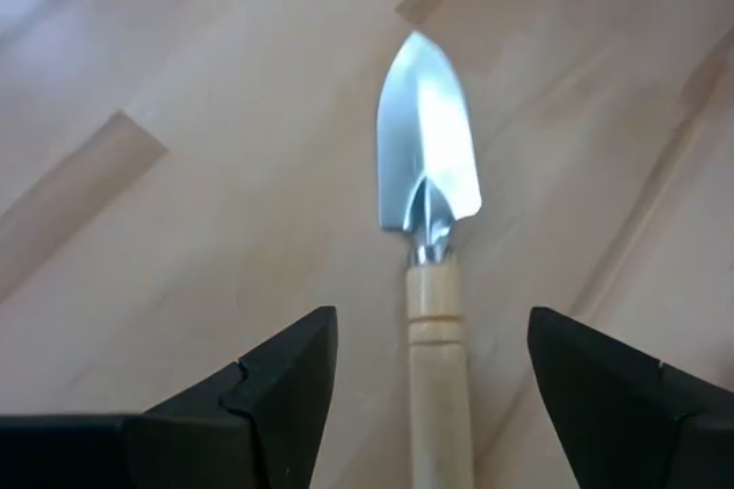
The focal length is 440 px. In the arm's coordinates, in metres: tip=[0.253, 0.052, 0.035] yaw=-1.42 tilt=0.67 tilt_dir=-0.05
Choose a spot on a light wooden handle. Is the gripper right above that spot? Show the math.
Light wooden handle: pixel (432, 367)
Going straight down, the gripper lands at: (419, 335)
Gap right in the picture ≈ 0.004 m
Gap up in the picture ≈ -0.009 m
Picture right, in the arm's axes = (cos(yaw), sin(yaw)) = (cos(-1.42), sin(-1.42)) = (0.150, -0.989)
Picture up, in the arm's axes = (-sin(yaw), cos(yaw)) = (0.989, 0.150)
Move = gap right * picture right + gap up * picture up = 0.004 * (0.150, -0.989) + (-0.009) * (0.989, 0.150) = (-0.008, -0.005) m
Goal = tip + move = (0.253, 0.052) + (-0.008, -0.005) = (0.245, 0.047) m
Distance to move = sqrt((-0.008)^2 + (-0.005)^2) = 0.009 m
Lined up (within 0.02 m)? 0.009 < 0.02, so yes
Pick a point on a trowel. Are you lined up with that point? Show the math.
Trowel: pixel (428, 150)
Going straight down, the gripper lands at: (419, 335)
Gap right in the picture ≈ 0.004 m
Gap up in the picture ≈ 0.060 m
Picture right, in the arm's axes = (cos(yaw), sin(yaw)) = (cos(-1.42), sin(-1.42)) = (0.150, -0.989)
Picture up, in the arm's axes = (-sin(yaw), cos(yaw)) = (0.989, 0.150)
Move = gap right * picture right + gap up * picture up = 0.004 * (0.150, -0.989) + 0.060 * (0.989, 0.150) = (0.060, 0.005) m
Goal = tip + move = (0.253, 0.052) + (0.060, 0.005) = (0.313, 0.057) m
Distance to move = sqrt(0.060^2 + 0.005^2) = 0.060 m
Lined up (within 0.02 m)? 0.060 >= 0.02, so no
